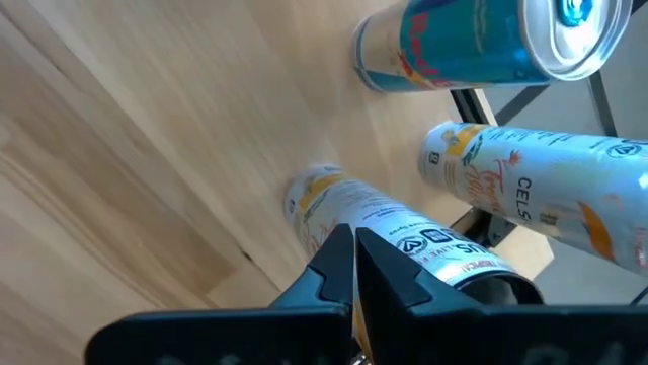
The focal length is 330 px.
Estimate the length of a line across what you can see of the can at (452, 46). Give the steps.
Real size ≈ 13.9 cm
Endpoints: (352, 46), (615, 46)
Size in the image = 615 - 352 = 263 px
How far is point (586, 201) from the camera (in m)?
0.141
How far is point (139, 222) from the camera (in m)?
0.245
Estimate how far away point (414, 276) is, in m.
0.069
